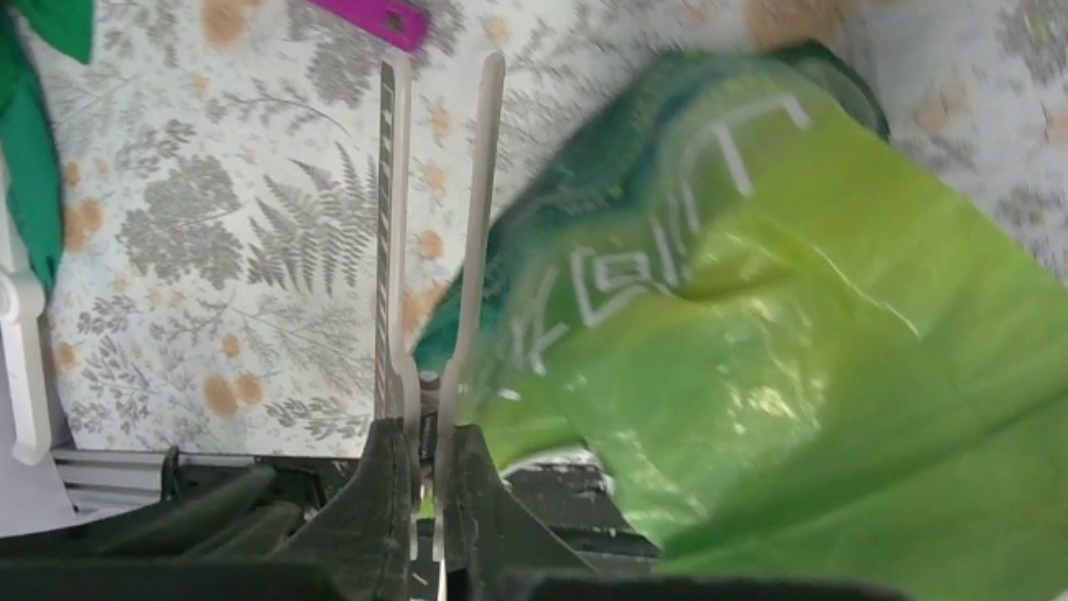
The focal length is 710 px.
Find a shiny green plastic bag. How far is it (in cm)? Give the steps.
Position in the image: (835, 382)
Edge pixels: (658, 545), (981, 216)
Apparent size = sqrt((981 - 658)^2 + (545 - 216)^2) = 461 px
Physical size: about 11.8 cm
Distance from the camera = focal length * physical size / apparent size = 710 * 11.8 / 461 = 18.2 cm
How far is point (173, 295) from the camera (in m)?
0.613
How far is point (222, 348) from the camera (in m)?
0.600
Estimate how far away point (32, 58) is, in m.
0.608
